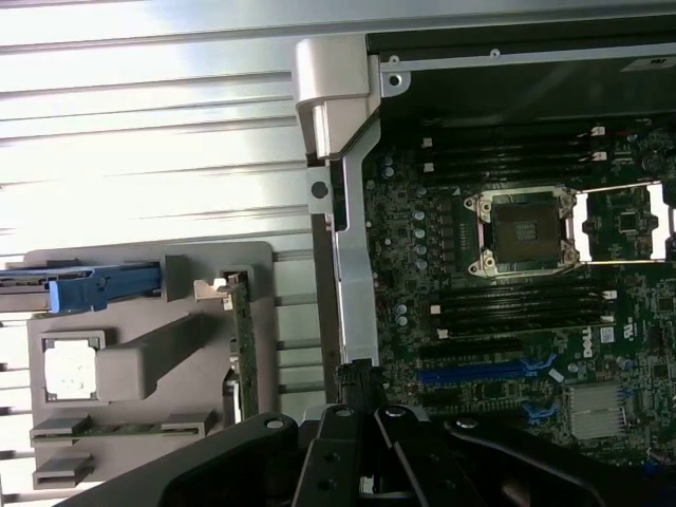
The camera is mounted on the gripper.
Operator: From the camera's point of view, is the gpu at (244, 338) or pixel (135, 162) farther away?
Robot: Pixel (135, 162)
Operator: So how far away from us is pixel (191, 166) in this picture?
Robot: Approximately 0.367 m
Operator: Depth of pixel (507, 331) from the viewer?
Robot: Approximately 0.350 m
Operator: Guess how far pixel (267, 83) is from the lens.
Robot: Approximately 0.364 m
Operator: Checking: how far is pixel (396, 142) from my camera right now?
Robot: Approximately 0.347 m
Operator: I'd like the distance from the camera to pixel (496, 18).
Robot: Approximately 0.363 m
Operator: how far away is pixel (474, 190) from the camera in this shot
Robot: Approximately 0.351 m
